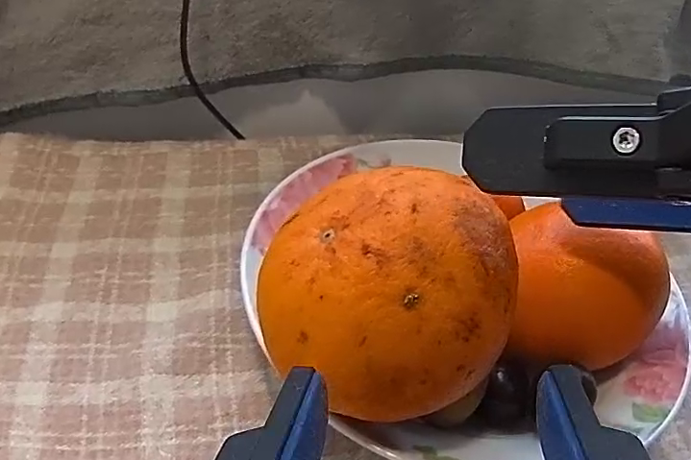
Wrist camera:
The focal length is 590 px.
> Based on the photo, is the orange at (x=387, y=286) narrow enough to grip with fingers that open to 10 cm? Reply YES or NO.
YES
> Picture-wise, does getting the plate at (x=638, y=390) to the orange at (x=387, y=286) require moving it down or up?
up
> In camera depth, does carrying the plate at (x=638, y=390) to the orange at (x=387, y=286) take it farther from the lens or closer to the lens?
closer
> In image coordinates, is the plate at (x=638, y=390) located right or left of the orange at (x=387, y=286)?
right
